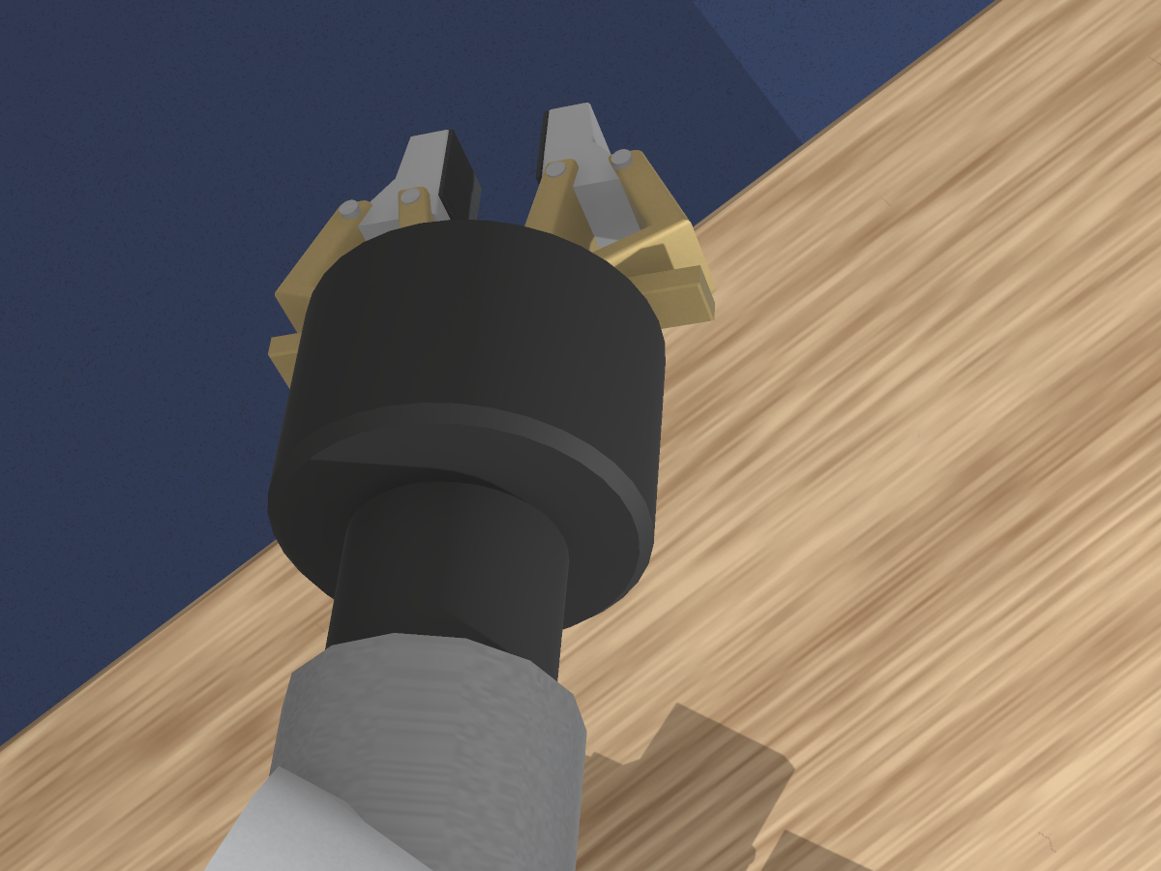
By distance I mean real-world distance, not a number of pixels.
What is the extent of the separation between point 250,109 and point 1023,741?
937 millimetres

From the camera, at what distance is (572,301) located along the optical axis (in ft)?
1.401

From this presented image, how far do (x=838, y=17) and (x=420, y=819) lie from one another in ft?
4.360

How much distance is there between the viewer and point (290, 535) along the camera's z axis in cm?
43.4

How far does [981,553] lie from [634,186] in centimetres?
43.5

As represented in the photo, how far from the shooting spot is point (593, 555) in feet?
1.417

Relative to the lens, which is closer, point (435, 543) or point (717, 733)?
point (435, 543)

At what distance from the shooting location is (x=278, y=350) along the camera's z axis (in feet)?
1.557

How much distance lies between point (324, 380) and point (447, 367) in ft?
0.090

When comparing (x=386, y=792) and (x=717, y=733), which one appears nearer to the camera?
(x=386, y=792)

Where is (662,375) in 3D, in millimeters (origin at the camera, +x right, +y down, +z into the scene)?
(17, -13, 451)

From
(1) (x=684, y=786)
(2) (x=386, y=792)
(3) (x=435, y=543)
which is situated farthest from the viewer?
(1) (x=684, y=786)

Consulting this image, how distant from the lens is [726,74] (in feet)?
5.289

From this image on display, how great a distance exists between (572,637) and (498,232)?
0.442m

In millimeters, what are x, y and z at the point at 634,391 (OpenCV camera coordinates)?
(11, -9, 430)

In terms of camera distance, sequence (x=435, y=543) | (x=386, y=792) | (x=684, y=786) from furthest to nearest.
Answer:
(x=684, y=786), (x=435, y=543), (x=386, y=792)

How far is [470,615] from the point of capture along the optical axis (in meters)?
0.394

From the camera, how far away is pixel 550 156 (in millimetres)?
482

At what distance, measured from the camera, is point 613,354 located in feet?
1.404

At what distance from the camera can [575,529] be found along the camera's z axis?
0.426 metres

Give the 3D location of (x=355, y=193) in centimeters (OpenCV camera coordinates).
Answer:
(-16.7, -18.0, 160.4)

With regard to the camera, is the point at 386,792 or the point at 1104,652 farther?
the point at 1104,652
